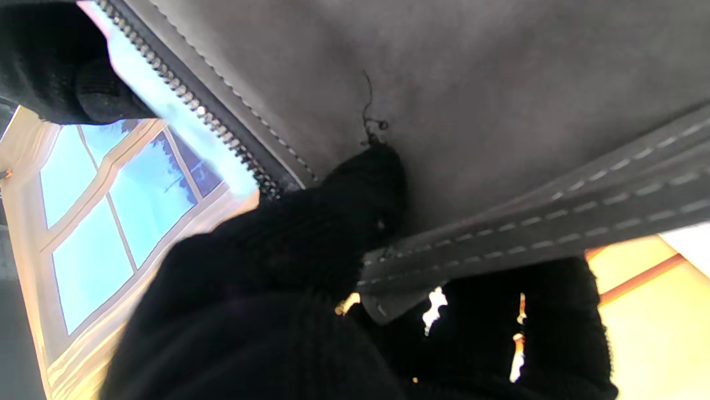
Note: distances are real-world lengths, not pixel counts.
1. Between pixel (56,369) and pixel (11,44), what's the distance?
78.0 centimetres
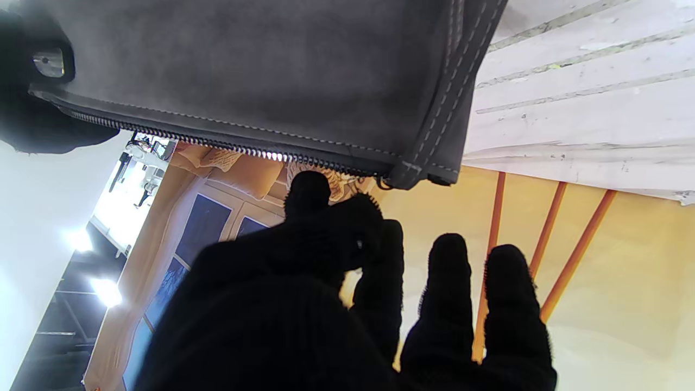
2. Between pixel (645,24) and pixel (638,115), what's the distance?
12.0 centimetres
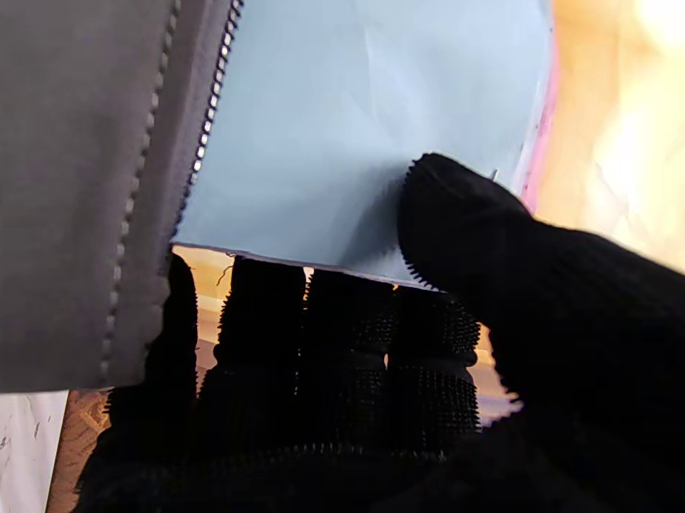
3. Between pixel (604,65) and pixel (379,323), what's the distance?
68.4 centimetres
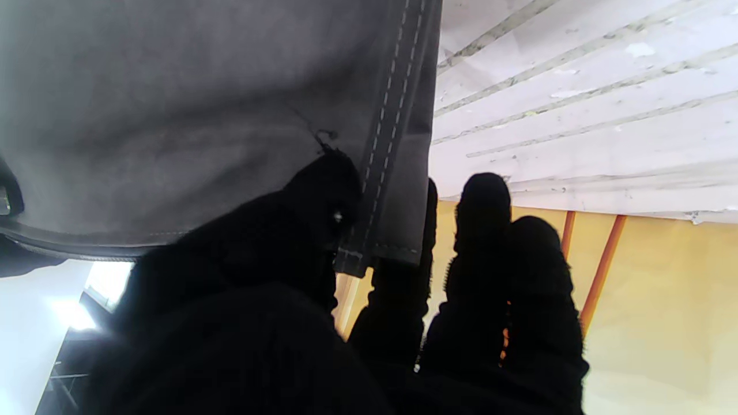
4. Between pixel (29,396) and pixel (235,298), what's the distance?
172.0 centimetres
